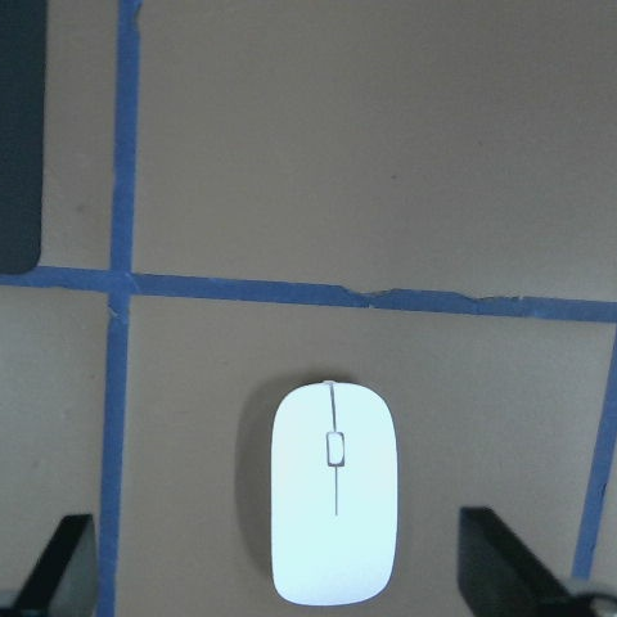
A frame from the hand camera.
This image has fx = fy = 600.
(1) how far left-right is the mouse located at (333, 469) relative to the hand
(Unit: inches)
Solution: right 1.4
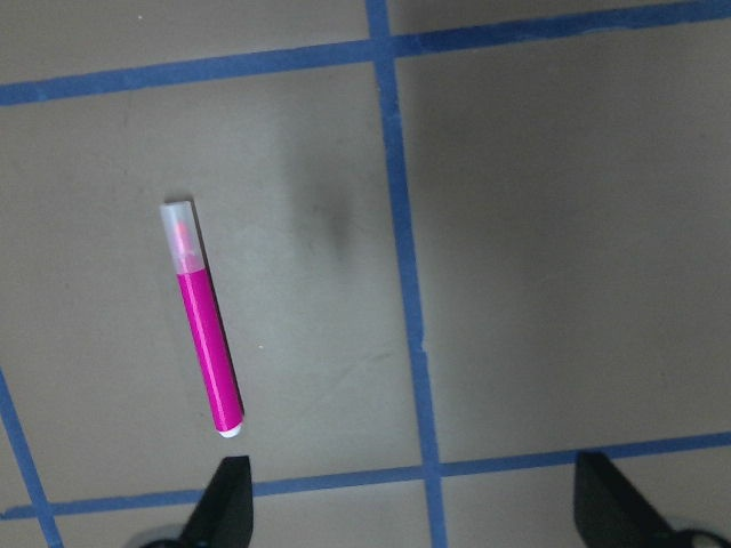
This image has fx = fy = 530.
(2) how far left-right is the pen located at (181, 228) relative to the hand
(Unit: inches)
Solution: left 4.3
